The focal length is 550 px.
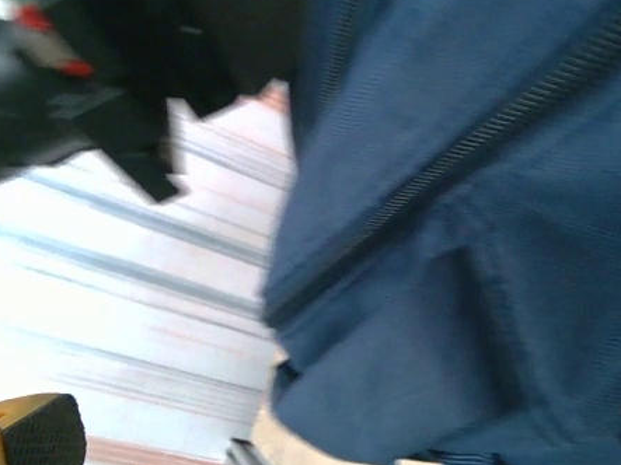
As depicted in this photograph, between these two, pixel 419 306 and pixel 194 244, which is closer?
pixel 419 306

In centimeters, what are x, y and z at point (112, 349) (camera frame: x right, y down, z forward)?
(-25.1, 14.9, 72.5)

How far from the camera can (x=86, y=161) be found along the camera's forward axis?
71.1 cm

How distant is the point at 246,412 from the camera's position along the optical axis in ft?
2.577

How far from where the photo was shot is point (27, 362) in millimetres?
690

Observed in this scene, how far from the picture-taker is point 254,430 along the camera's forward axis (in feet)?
2.361

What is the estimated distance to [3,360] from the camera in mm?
680

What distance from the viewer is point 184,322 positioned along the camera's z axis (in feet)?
2.477

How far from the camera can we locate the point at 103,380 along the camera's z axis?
0.722 meters

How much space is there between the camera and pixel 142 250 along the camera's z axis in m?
0.736

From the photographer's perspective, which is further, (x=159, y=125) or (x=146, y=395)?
(x=146, y=395)

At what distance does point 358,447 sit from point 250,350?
636 mm

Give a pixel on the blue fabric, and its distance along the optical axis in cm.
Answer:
(534,170), 12.1 cm

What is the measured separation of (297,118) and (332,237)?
0.042m

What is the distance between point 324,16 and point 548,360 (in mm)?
103

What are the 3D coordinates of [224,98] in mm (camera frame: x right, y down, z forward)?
(-26, -42, 174)

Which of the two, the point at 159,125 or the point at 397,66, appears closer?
the point at 397,66
